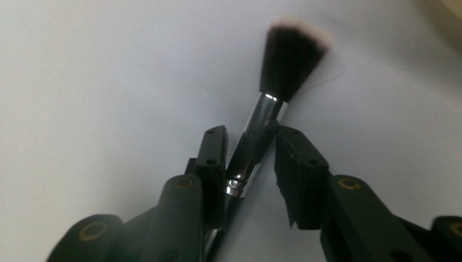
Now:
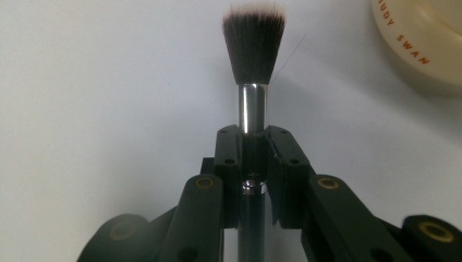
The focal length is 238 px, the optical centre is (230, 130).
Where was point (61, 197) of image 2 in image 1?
[39, 200]
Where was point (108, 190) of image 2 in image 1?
[87, 192]
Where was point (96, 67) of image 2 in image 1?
[48, 46]
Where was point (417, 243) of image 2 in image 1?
on the gripper
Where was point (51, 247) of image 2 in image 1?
[40, 250]
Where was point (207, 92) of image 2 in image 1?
[186, 72]
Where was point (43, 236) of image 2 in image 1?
[28, 240]
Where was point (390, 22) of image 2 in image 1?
out of view
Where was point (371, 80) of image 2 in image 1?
[402, 45]
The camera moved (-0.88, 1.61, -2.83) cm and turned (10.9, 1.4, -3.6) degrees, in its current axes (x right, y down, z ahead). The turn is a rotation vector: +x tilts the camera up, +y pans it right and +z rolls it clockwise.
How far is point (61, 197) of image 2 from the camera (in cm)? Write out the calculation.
Same point in image 1: (39, 200)
Lens distortion: small
Corrected for the turn = (39, 200) rotated by (-10.9, -1.4, 3.6) degrees = (8, 241)
Shift in x = 8 - 61 = -53 px
Pixels from centre = 8 - 230 = -222 px
Depth = (focal length * move right - pixels from centre * move ahead) / shift = (238 * (-0.88) - (-222) * (-2.83)) / (-53) = (-209.44 - 628.26) / (-53) = -837.7 / (-53) = 15.8 cm
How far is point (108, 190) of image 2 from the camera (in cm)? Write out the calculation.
Same point in image 1: (87, 192)
Lens distortion: small
Corrected for the turn = (87, 192) rotated by (-10.9, -1.4, 3.6) degrees = (63, 235)
Shift in x = 63 - 108 = -45 px
Pixels from centre = 63 - 230 = -167 px
Depth = (focal length * move right - pixels from centre * move ahead) / shift = (238 * (-0.88) - (-167) * (-2.83)) / (-45) = (-209.44 - 472.61) / (-45) = -682.05 / (-45) = 15.2 cm
